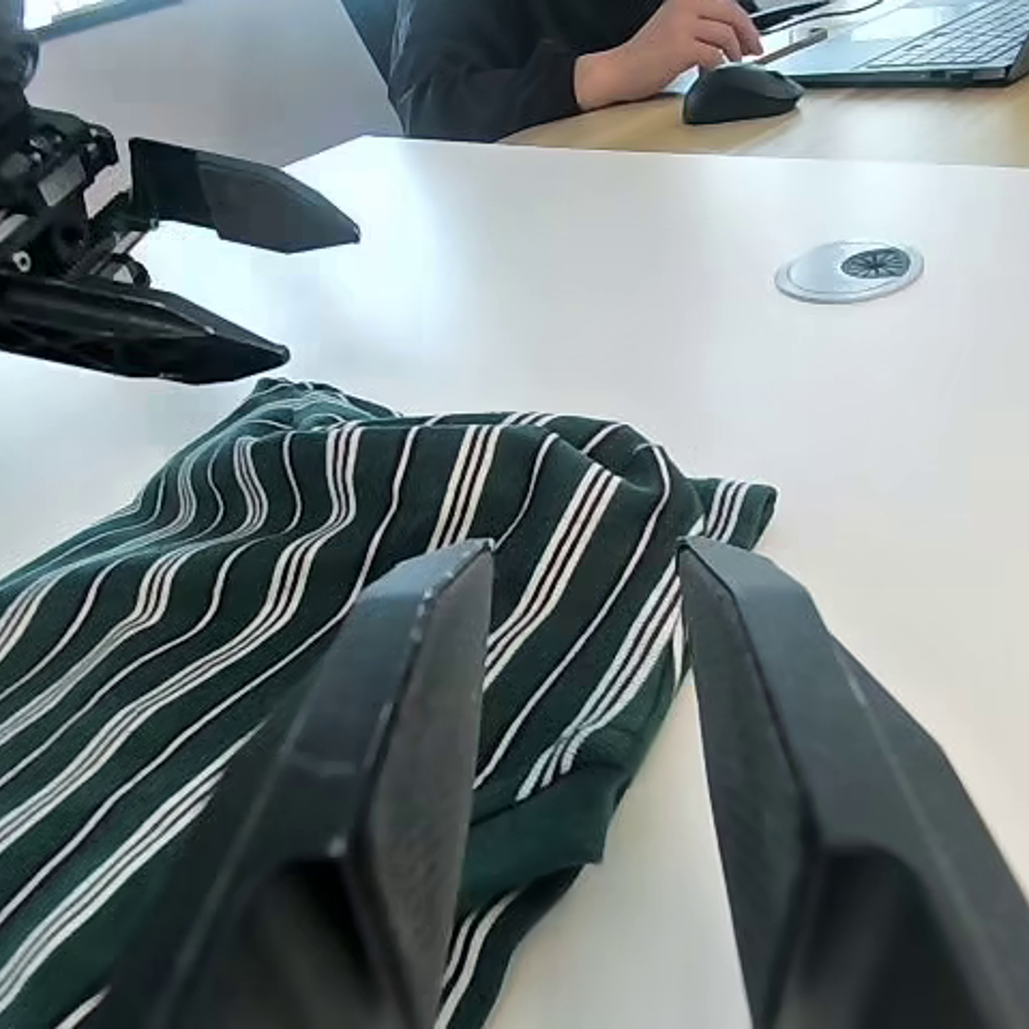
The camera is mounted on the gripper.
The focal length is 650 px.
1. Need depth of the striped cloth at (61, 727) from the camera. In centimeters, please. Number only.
18.2
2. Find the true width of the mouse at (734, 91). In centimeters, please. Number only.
4.4
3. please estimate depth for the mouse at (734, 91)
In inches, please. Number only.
21.2
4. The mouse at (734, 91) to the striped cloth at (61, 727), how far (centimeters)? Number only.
62.0
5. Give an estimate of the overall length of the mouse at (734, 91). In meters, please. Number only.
0.098
